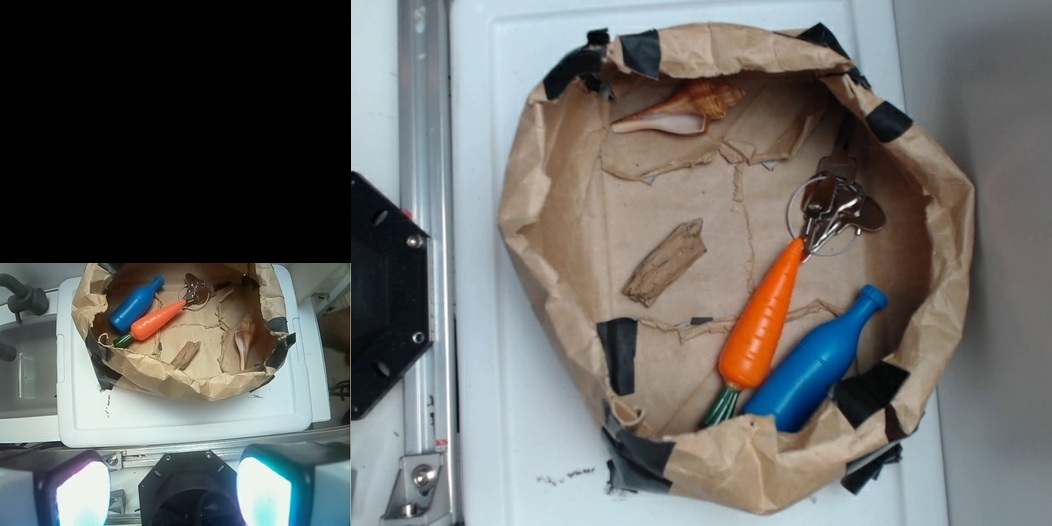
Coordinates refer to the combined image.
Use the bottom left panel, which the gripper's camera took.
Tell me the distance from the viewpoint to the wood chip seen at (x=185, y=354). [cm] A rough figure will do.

I'd estimate 30 centimeters.

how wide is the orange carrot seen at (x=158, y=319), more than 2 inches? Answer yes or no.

no

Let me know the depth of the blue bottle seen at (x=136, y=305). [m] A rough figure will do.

Depth: 0.27 meters.

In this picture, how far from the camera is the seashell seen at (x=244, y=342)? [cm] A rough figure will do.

Approximately 29 centimeters.

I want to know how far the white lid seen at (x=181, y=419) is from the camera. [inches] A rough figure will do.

Looks like 12 inches.

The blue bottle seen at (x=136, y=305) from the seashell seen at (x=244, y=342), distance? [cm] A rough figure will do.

It's about 18 centimeters.

